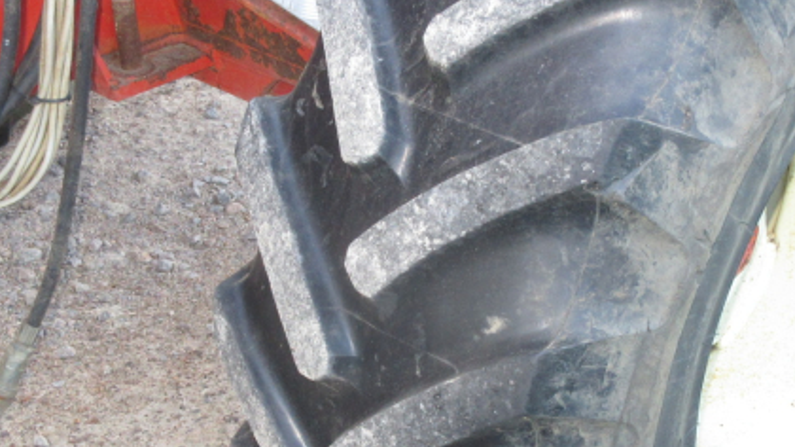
Measured along its longest side, the deep tread lug located at (x=294, y=247) is about 0.29m.
The deep tread lug located at (x=294, y=247) sits 1.62m from the camera.
